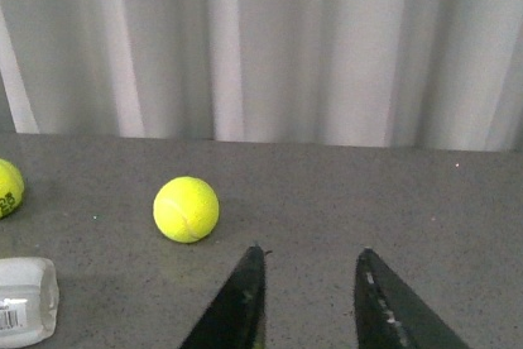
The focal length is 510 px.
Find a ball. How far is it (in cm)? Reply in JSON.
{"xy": [186, 202], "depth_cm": 49.4}
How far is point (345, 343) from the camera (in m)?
0.417
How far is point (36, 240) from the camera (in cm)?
52.7
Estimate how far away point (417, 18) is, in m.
0.635
